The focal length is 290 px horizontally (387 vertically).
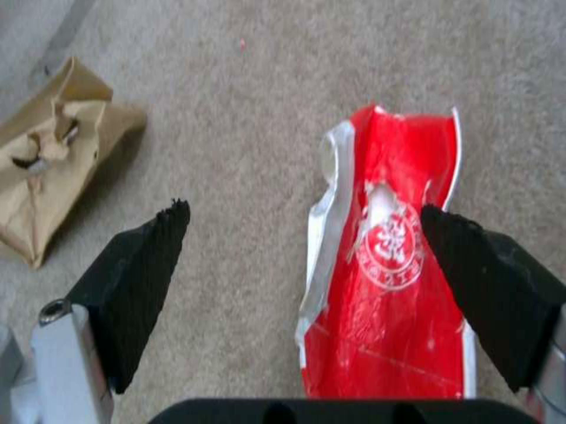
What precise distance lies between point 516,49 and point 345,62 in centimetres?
13.7

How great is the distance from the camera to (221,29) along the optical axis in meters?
0.333

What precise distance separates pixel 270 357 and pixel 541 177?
8.19 inches

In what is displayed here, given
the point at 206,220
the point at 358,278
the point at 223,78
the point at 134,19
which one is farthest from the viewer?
the point at 134,19

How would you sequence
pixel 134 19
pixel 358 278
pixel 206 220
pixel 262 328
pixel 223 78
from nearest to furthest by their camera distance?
pixel 358 278
pixel 262 328
pixel 206 220
pixel 223 78
pixel 134 19

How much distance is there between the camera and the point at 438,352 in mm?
152

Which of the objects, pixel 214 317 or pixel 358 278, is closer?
pixel 358 278

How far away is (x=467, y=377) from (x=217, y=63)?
302 mm

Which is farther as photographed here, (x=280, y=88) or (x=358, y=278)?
(x=280, y=88)

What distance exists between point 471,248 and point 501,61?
0.203 metres

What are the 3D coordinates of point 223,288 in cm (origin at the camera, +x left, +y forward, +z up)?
(4.7, 22.6, -4.5)

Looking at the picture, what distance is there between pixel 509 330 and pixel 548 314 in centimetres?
1.3

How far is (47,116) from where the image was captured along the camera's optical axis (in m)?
0.249

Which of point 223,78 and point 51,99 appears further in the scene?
point 223,78

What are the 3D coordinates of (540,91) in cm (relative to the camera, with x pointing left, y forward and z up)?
(-19.4, 21.5, 6.9)

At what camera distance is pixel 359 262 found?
0.538ft

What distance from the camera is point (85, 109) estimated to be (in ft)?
0.805

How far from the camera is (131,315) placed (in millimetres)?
78

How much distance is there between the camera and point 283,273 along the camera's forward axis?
0.218 metres

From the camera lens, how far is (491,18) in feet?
0.807

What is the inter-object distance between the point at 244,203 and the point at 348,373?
136 millimetres

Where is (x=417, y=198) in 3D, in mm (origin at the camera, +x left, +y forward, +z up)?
(-81, 174, 7)

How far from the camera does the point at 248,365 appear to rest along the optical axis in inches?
7.98
